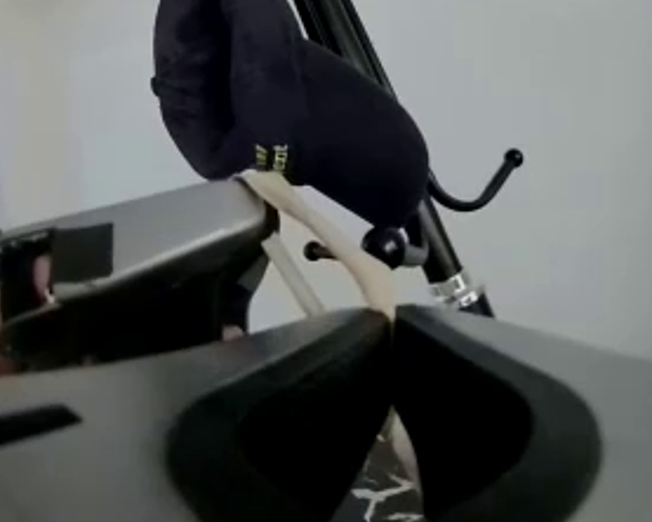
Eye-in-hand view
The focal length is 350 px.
Query: Depth-wise, which is further back, the cap located at (274,111) or the spot at pixel (514,55)?
Result: The spot at pixel (514,55).
Query: Along the viewing direction, how far away is the spot at pixel (507,139)? No need to be exact.
Result: Its depth is about 30 inches.
Query: The spot at pixel (344,109) or the spot at pixel (497,19): which one is nearer the camera?
Result: The spot at pixel (344,109) is nearer the lens.
Query: Please identify which of the spot at pixel (60,41) and the spot at pixel (187,245) is nearest the camera.
Result: The spot at pixel (187,245) sits closer.
